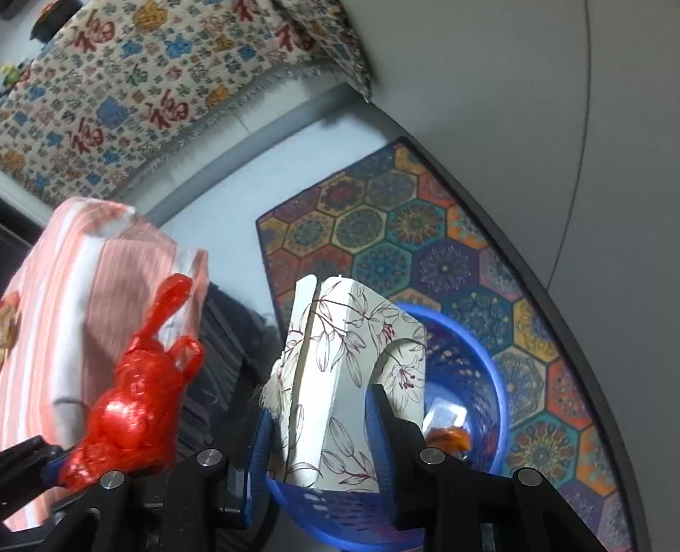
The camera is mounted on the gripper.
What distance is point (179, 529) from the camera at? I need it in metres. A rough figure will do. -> It's roughly 0.04 m from the lens.
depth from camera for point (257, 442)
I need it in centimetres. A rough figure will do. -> The depth is 8 cm.
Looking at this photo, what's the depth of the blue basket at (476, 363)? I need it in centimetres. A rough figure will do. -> Close to 30 cm.
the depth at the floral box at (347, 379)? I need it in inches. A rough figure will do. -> Looks like 4 in.
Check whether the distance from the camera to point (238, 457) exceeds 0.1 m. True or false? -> false
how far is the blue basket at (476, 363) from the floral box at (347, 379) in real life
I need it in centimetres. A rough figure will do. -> About 24 cm.
